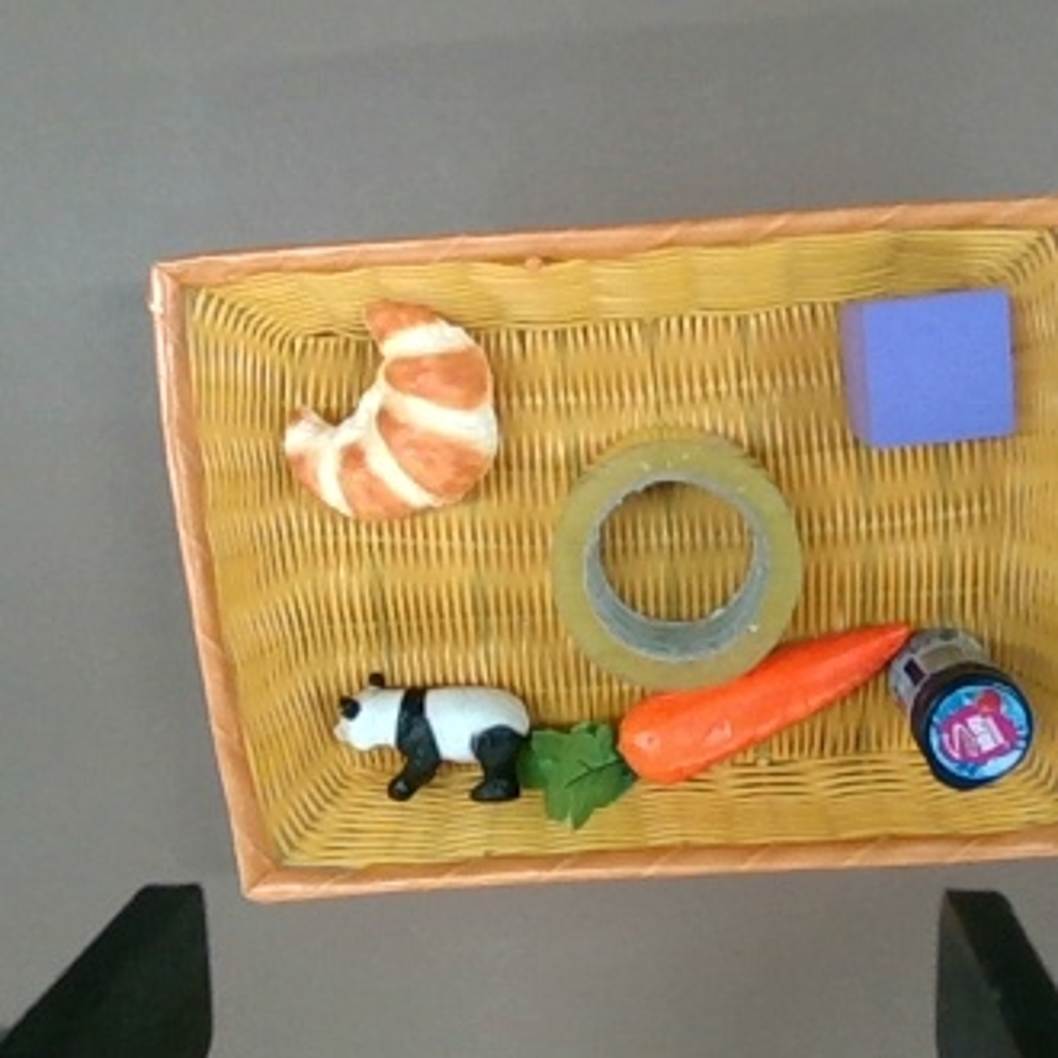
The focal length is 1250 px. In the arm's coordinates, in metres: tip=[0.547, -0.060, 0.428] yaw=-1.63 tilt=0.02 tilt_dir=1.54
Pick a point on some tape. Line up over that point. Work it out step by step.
Tape: pixel (585, 565)
Where the gripper would land: (646, 545)
Gap right in the picture: about -0.026 m
Gap up in the picture: about -0.004 m
Picture right, in the arm's axes = (cos(yaw), sin(yaw)) = (cos(-1.63), sin(-1.63)) = (-0.059, -0.998)
Picture up, in the arm's axes = (-sin(yaw), cos(yaw)) = (0.998, -0.059)
Move = gap right * picture right + gap up * picture up = -0.026 * (-0.059, -0.998) + (-0.004) * (0.998, -0.059) = (-0.002, 0.026) m
New position = tip + move = (0.547, -0.060) + (-0.002, 0.026) = (0.545, -0.034) m
Length of the move = sqrt((-0.002)^2 + 0.026^2) = 0.026 m
Lined up before the move (within 0.02 m)? 0.026 >= 0.02, so no
